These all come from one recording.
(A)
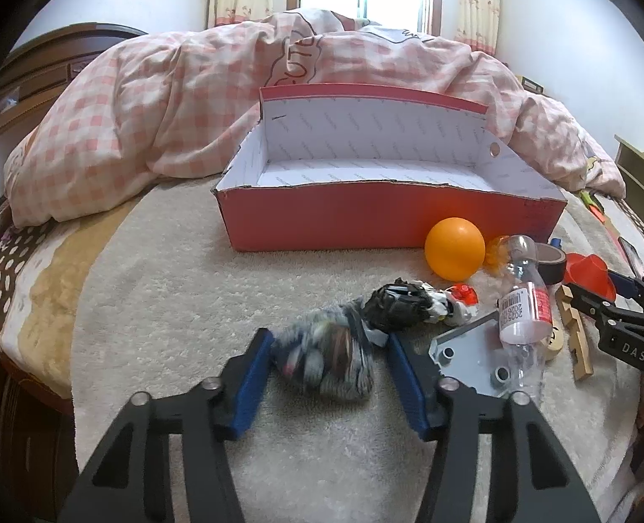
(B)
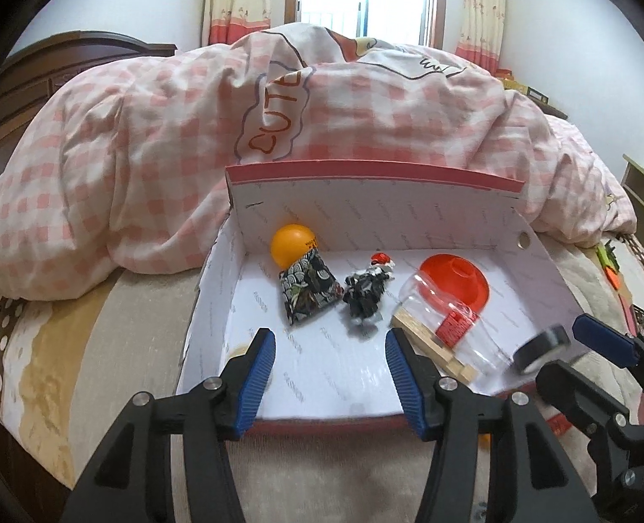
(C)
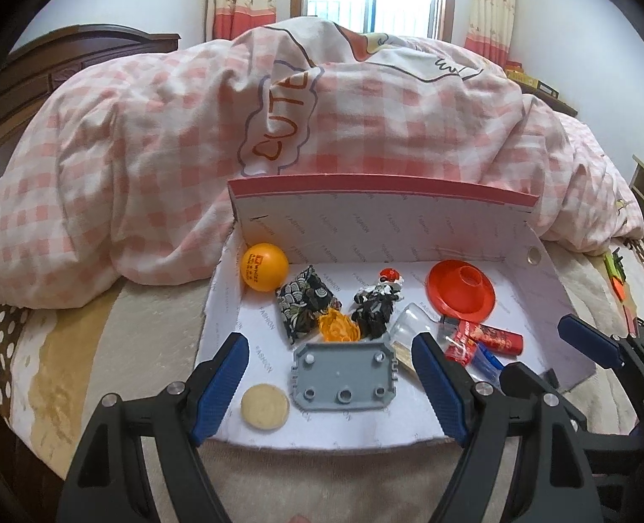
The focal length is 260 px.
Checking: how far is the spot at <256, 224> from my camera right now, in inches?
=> 8.0
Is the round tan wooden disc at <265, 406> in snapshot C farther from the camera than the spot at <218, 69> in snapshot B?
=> Nope.
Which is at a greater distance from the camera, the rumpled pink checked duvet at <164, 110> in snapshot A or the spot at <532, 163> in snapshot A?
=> spot at <532, 163> in snapshot A
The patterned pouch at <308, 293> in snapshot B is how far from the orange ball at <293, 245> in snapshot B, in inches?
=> 1.4
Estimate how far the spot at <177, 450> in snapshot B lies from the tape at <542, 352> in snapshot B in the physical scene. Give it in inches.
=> 8.7
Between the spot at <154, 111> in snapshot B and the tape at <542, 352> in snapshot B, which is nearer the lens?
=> tape at <542, 352> in snapshot B
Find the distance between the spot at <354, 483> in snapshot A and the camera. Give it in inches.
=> 2.9
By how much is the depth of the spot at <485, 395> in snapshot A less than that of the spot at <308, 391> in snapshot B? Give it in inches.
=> 2.6
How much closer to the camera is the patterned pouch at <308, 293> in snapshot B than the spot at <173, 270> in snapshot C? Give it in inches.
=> 1.6
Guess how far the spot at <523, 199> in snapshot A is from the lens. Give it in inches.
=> 5.6
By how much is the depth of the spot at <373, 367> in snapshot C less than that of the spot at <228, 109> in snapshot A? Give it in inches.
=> 3.5
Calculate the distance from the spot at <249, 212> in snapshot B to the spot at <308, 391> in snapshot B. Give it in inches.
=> 5.1
